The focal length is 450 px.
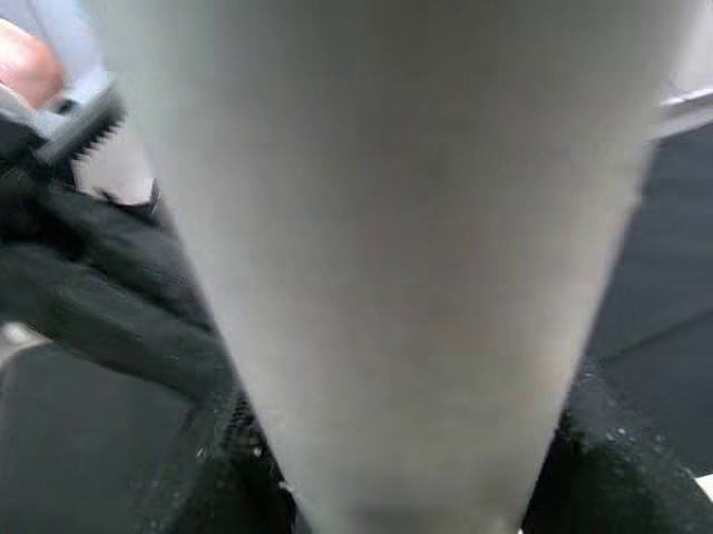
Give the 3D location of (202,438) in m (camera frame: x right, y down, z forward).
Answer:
(-0.022, 0.025, 0.063)

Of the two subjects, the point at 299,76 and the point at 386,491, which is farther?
the point at 386,491

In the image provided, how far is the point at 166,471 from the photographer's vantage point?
6.2 centimetres

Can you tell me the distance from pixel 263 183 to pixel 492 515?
0.054m

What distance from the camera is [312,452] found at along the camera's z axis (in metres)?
0.056

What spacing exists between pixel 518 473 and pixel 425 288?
3.3 centimetres

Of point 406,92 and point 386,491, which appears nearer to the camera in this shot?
point 406,92

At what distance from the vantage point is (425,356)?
5.2cm

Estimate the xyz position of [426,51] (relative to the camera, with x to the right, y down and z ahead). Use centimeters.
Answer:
(0.5, -1.6, 3.5)

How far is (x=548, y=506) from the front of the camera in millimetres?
64

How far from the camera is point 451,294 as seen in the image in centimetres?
4.7

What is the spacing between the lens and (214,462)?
0.059 m

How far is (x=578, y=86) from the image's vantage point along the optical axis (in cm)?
3.8

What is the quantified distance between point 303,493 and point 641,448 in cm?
4.5

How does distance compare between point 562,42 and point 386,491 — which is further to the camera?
point 386,491

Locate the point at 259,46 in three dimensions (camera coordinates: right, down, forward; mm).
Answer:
(-8, -17, 35)

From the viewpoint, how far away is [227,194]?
0.044 metres

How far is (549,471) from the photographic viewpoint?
0.209 feet

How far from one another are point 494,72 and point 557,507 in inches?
2.34

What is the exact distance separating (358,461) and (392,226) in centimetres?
3.1
